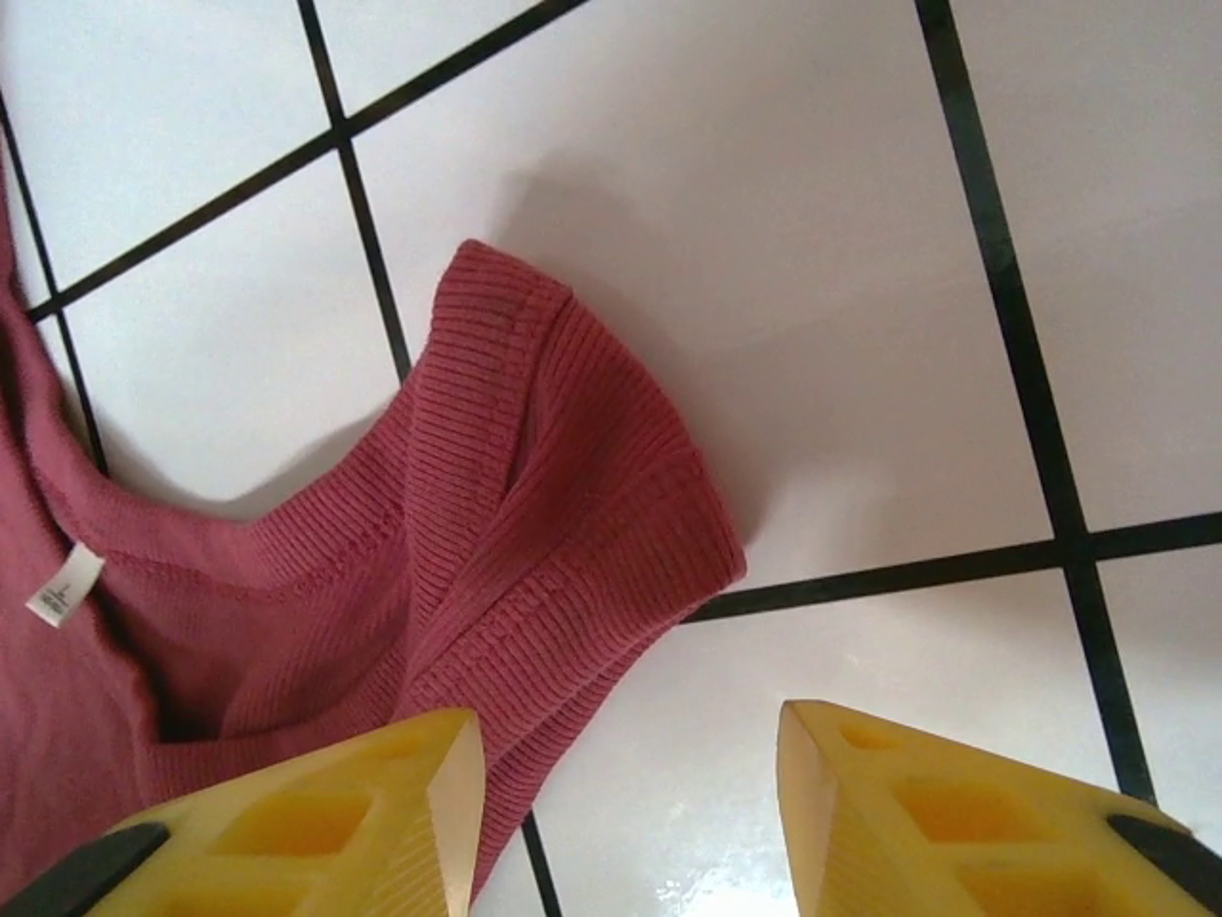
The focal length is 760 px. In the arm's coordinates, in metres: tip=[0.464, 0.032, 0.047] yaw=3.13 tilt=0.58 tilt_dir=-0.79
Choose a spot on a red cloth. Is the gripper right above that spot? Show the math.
Red cloth: at (524, 524)
Spot straight below the gripper: (713, 661)
Offset right in the image ≈ -0.027 m
Offset up in the image ≈ 0.024 m
Image right, in the arm's axes = (cos(yaw), sin(yaw)) = (cos(3.13), sin(3.13)) = (-1.000, 0.012)
Image up, in the arm's axes = (-sin(yaw), cos(yaw)) = (-0.012, -1.000)
Move = offset right × image right + offset up × image up = -0.027 × (-1.000, 0.012) + 0.024 × (-0.012, -1.000) = (0.027, -0.024) m
Goal = tip + move = (0.464, 0.032) + (0.027, -0.024) = (0.491, 0.008) m
Length of the move = √(0.027² + (-0.024)²) = 0.036 m
Lined up (within 0.02 m)? 0.036 ≥ 0.02, so no
